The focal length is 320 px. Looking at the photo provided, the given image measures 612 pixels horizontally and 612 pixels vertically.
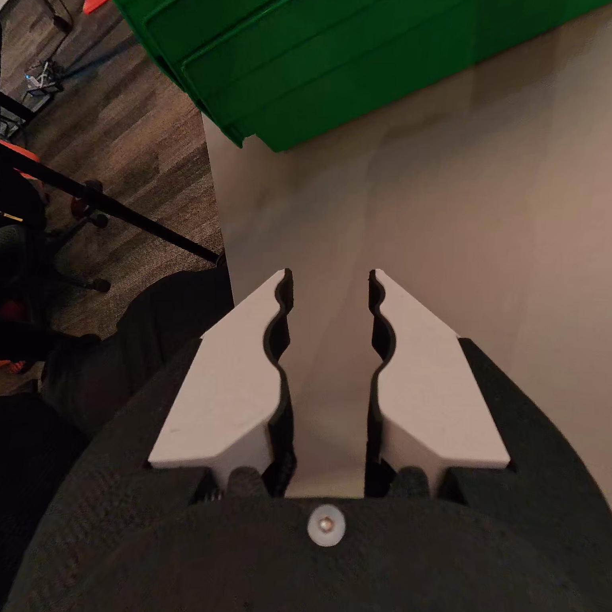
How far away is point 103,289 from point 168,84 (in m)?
1.183

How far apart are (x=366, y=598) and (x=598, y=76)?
283 mm

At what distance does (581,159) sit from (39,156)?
3190 mm

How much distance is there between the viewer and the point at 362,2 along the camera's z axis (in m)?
0.177

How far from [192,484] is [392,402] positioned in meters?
0.043

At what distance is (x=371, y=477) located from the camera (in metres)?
0.193

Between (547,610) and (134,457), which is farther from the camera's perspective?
(134,457)

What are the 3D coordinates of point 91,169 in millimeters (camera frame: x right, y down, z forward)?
(-1253, -804, 2010)

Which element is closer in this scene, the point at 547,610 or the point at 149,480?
the point at 547,610

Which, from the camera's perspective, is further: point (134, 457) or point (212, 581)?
point (134, 457)

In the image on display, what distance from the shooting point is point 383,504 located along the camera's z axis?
51 millimetres

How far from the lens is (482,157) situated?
0.205m

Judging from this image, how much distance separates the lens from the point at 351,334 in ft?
0.730

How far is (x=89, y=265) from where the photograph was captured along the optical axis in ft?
5.757

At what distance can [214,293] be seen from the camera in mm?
342

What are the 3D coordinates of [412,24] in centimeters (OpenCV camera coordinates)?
(6.6, -17.0, 18.9)

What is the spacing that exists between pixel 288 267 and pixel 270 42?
0.474 feet

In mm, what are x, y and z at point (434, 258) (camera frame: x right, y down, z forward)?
(86, -31, 205)

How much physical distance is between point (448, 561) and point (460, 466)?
19 mm

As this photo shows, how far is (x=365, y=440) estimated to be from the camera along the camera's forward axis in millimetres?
200

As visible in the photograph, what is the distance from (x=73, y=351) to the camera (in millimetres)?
392
